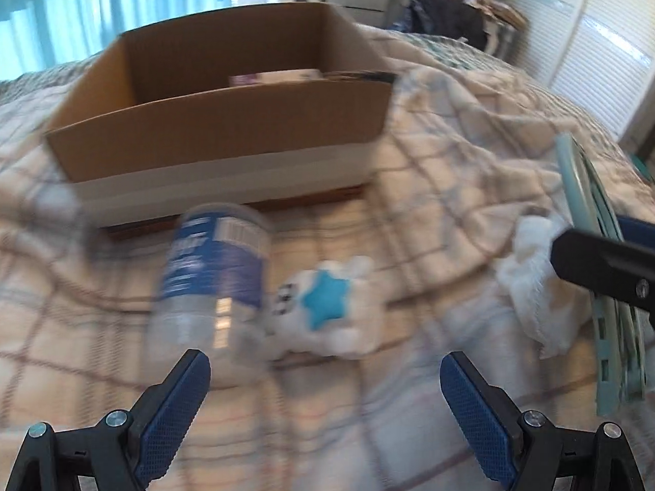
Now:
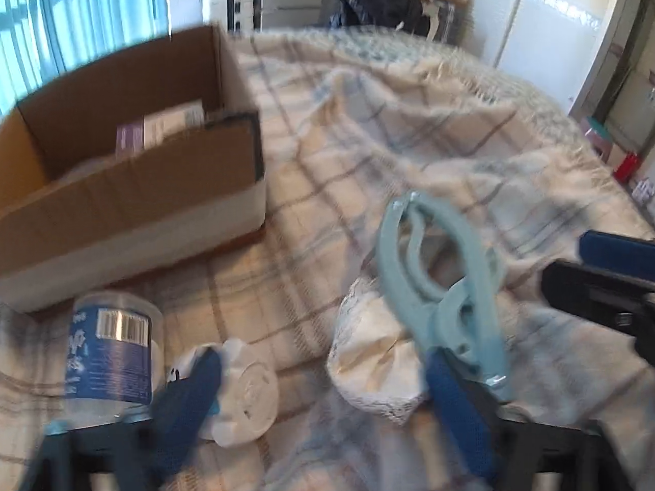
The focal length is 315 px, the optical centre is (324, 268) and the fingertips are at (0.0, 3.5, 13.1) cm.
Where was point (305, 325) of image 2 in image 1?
[406, 266]
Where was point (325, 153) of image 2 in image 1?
[416, 135]
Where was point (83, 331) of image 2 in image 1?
[202, 233]
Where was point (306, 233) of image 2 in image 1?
[403, 195]
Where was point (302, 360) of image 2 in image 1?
[403, 296]
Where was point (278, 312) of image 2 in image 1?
[379, 255]
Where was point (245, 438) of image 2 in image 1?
[361, 350]
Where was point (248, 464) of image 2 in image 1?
[344, 389]
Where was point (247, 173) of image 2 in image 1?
[373, 127]
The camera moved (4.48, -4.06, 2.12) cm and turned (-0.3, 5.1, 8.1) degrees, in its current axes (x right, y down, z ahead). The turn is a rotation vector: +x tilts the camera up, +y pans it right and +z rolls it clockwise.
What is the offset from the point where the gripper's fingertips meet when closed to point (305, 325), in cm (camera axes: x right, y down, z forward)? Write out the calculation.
Match in image 1: (406, 266)
Lens distortion: small
With the camera's turn undone = (406, 266) rotated by (0.3, -5.1, -8.1) degrees = (376, 255)
Parallax in x = 376 - 305 = 71 px
Pixels from centre = 376 - 324 = 52 px
Depth = (focal length * move right - pixels from centre * move ahead) / parallax = (315 * 4.48 - 52 * 2.12) / 71 = (1411.2 - 110.24) / 71 = 1300.96 / 71 = 18.3 cm
Right of the camera = (x - centre x) * depth / focal length = (305 - 324) * 18.3 / 315 = -1.1 cm
Down from the camera = (y - centre y) * depth / focal length = (325 - 268) * 18.3 / 315 = 3.3 cm
Offset = (right, down, depth) - fingertips = (-1.1, 3.3, 18.3) - (0.0, 3.5, 13.1) = (-1.1, -0.2, 5.2) cm
Between the fingers? no
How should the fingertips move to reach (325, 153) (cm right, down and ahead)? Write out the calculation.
Match in image 1: (416, 135)
Lens distortion: too large to triangulate
Depth by eye: about 26.0 cm
Right of the camera: about 0.1 cm
Down from the camera: about -10.0 cm
Offset = (right, down, depth) - fingertips = (0.1, -10.0, 26.0) - (0.0, 3.5, 13.1) = (0.1, -13.5, 12.9) cm
Between the fingers? no
